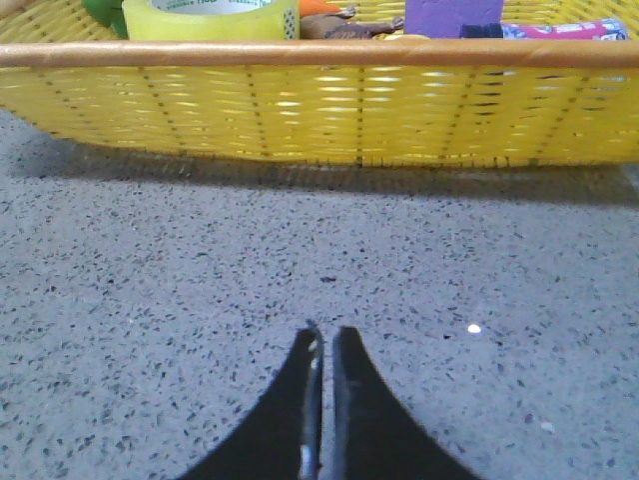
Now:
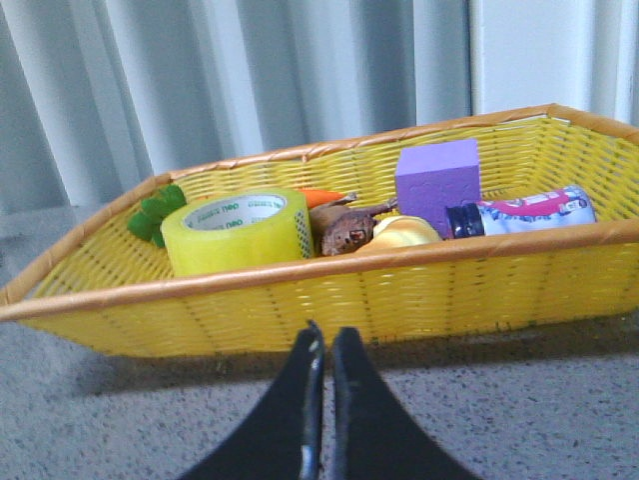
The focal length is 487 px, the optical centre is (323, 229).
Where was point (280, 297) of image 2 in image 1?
[261, 89]
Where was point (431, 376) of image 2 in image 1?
[415, 203]
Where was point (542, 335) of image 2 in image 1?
[537, 179]
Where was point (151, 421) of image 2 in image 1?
[102, 209]
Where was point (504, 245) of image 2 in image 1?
[542, 52]
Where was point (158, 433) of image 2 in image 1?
[109, 221]
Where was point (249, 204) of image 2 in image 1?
[229, 0]
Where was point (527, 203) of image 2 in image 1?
[557, 31]
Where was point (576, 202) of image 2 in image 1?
[613, 36]
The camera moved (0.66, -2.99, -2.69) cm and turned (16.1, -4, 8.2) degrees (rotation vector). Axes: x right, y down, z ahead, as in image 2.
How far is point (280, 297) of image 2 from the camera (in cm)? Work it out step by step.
In image 1: (261, 89)
Lens distortion: small
Corrected for the turn = (261, 89) rotated by (-16.1, 4, -8.2) degrees = (288, 237)
Shift in y = 237 - 297 = -60 px
Pixels from centre = 237 - 229 = 8 px
Depth = (focal length × move down - pixels from centre × move ahead) / shift = (487 × (-2.99) - 8 × (-2.69)) / (-60) = (-1456.13 - (-21.52)) / (-60) = -1434.61 / (-60) = 23.9 cm
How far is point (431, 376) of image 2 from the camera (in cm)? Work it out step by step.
In image 1: (415, 203)
Lens distortion: small
Corrected for the turn = (415, 203) rotated by (-16.1, 4, -8.2) degrees = (458, 326)
Shift in y = 326 - 376 = -50 px
Pixels from centre = 326 - 229 = 97 px
Depth = (focal length × move down - pixels from centre × move ahead) / shift = (487 × (-2.99) - 97 × (-2.69)) / (-50) = (-1456.13 - (-260.93)) / (-50) = -1195.2 / (-50) = 23.9 cm
